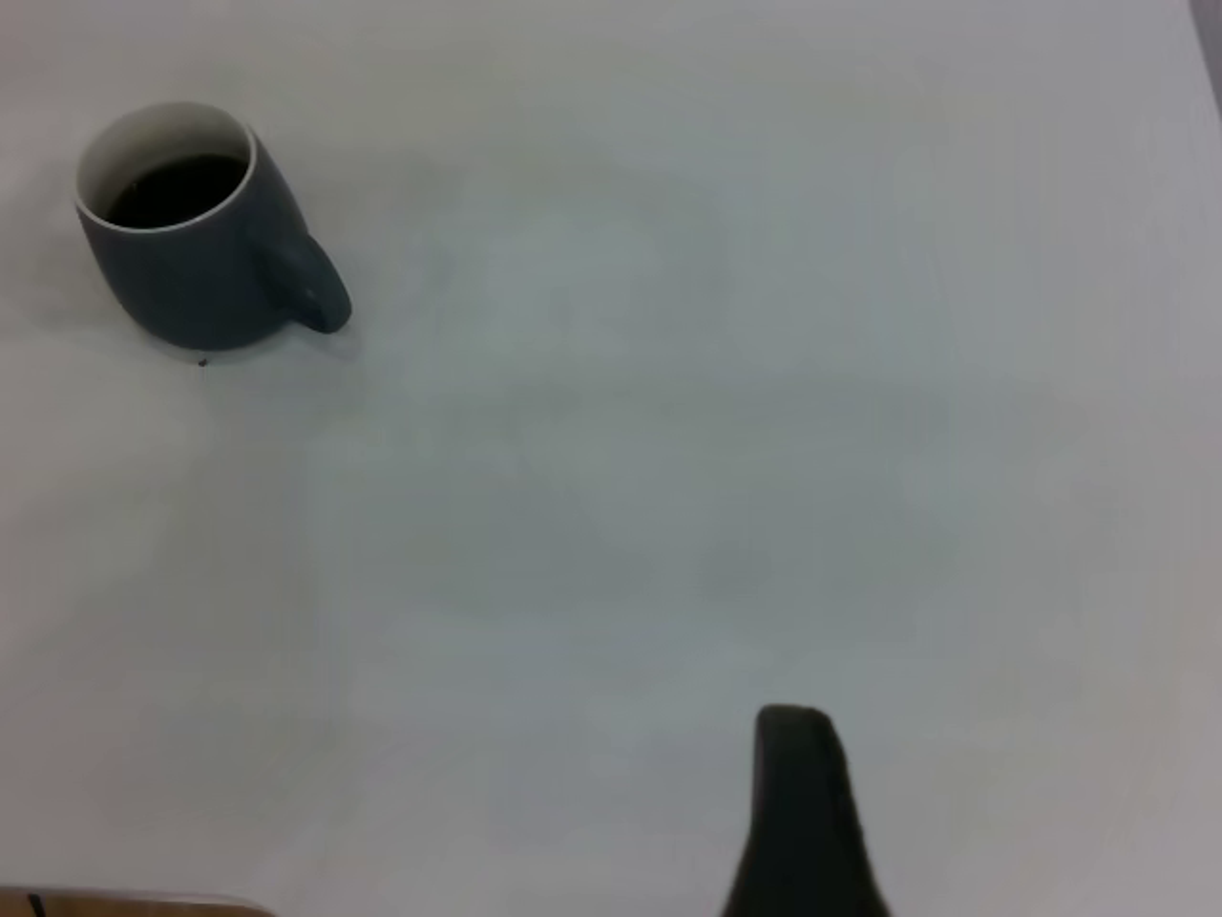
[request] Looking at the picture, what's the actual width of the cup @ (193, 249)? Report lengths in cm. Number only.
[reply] 9.5
